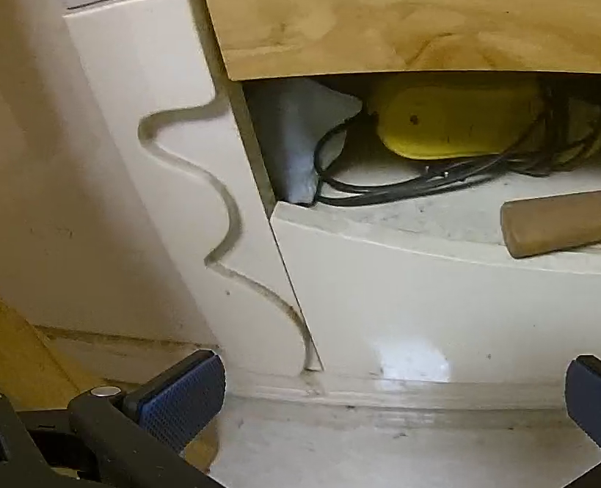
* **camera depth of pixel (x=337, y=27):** 0.206 m
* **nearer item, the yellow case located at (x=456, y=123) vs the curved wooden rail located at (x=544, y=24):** The curved wooden rail
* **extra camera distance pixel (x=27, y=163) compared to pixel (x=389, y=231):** 0.048 m
